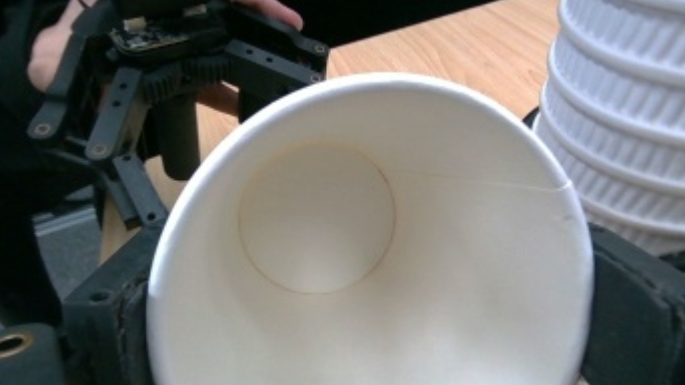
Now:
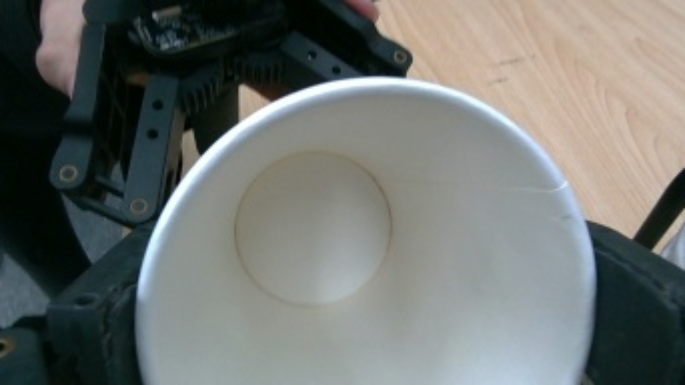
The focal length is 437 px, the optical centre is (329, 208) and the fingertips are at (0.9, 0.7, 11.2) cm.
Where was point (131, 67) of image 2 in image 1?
[104, 76]
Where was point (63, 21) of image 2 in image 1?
[50, 46]
